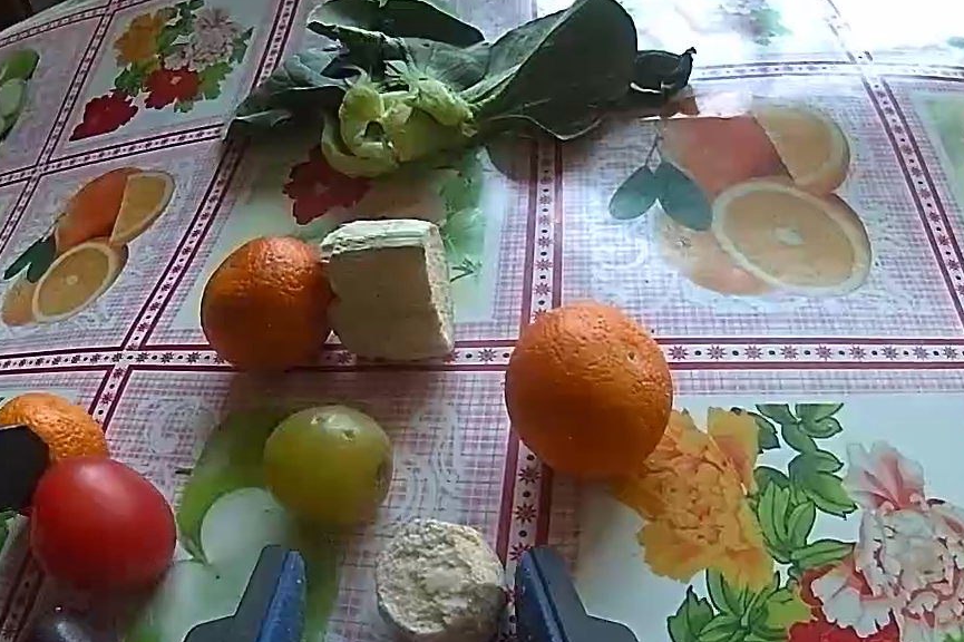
In the picture, if the round beige cake slid a little to the left, would the sideways gap between the round beige cake and the red tomato located at column 100, row 522 widen?
No

If the red tomato located at column 100, row 522 and the round beige cake got mixed up and traded places, where would the round beige cake sit relative to the red tomato located at column 100, row 522 afterward, left or right?
Left

Moving your eyes upward from the bottom of the picture, which do you hit first: the beige block located at column 390, row 287 or the round beige cake?
The round beige cake

